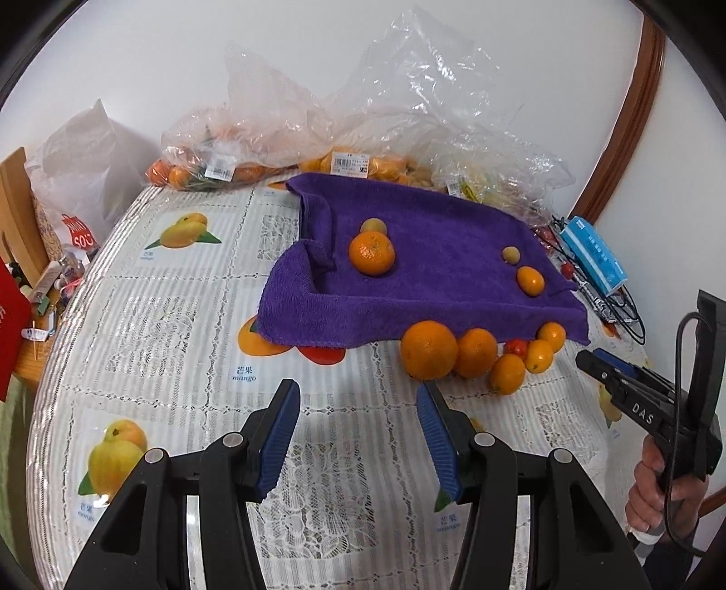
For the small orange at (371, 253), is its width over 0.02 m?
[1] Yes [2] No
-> [1]
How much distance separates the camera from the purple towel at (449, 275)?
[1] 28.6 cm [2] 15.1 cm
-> [1]
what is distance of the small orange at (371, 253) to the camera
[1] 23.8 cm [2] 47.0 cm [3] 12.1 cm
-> [1]
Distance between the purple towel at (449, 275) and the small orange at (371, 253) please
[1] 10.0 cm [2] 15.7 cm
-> [1]
